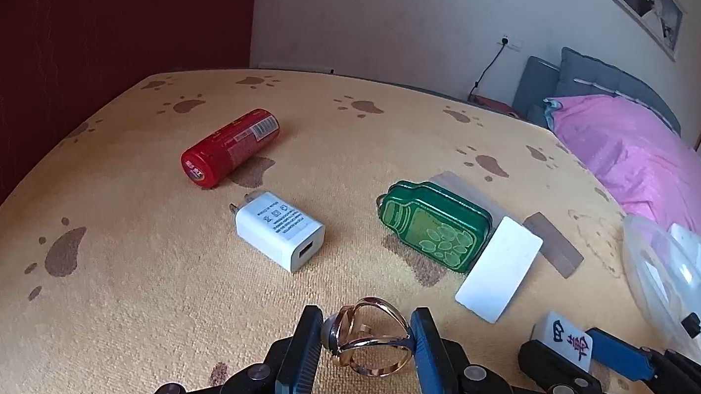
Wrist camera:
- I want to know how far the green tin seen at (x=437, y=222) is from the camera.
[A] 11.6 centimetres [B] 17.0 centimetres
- B
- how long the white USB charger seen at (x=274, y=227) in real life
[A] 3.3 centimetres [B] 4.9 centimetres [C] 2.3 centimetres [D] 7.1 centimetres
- B
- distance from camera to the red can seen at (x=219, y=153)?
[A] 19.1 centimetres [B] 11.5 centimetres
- A
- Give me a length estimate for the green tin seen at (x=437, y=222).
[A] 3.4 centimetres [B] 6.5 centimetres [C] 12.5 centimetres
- B
